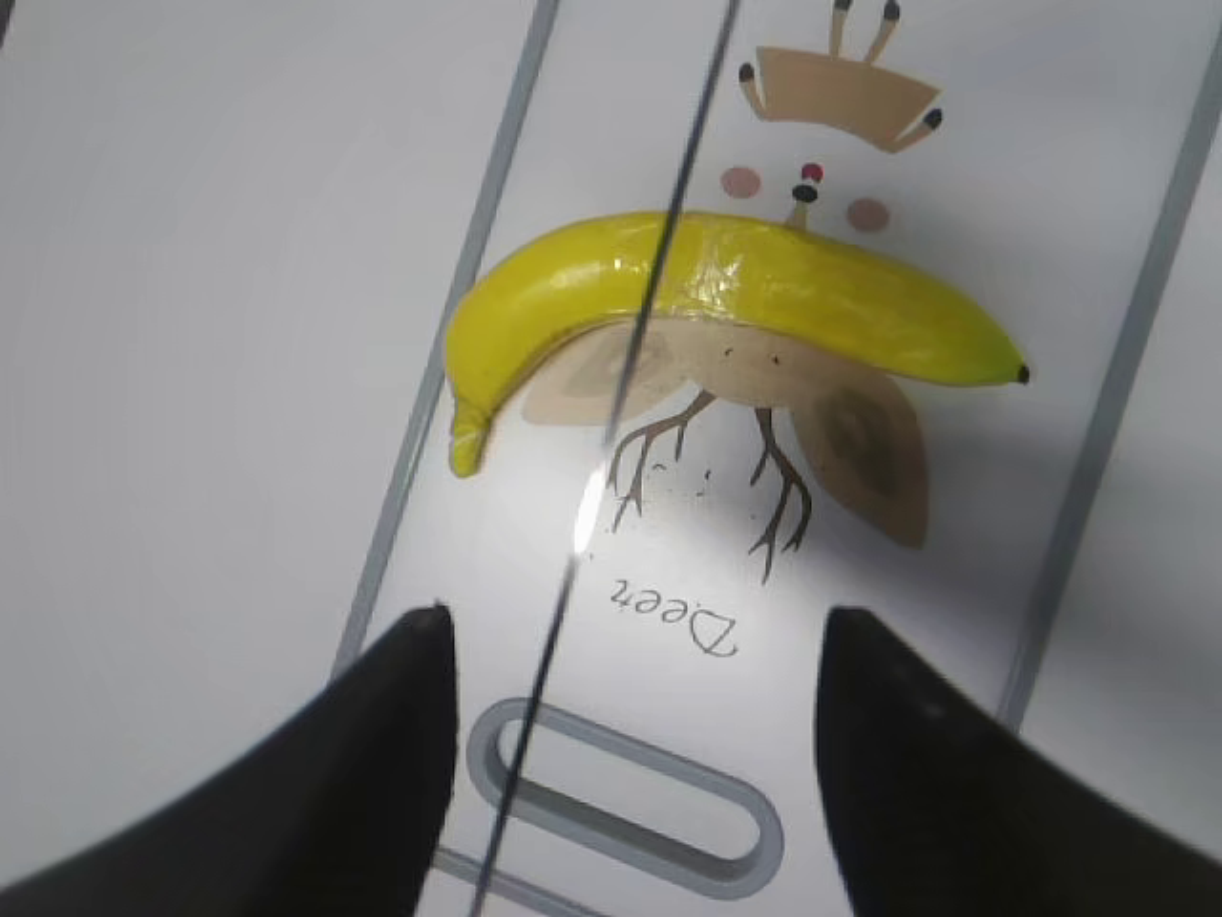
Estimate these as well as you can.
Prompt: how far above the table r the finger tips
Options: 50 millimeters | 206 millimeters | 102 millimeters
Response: 206 millimeters

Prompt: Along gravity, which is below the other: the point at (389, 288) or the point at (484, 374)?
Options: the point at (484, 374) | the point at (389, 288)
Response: the point at (389, 288)

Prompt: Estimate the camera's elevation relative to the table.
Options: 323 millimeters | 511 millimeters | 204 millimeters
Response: 323 millimeters

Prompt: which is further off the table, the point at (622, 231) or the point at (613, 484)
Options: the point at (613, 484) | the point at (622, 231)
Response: the point at (622, 231)

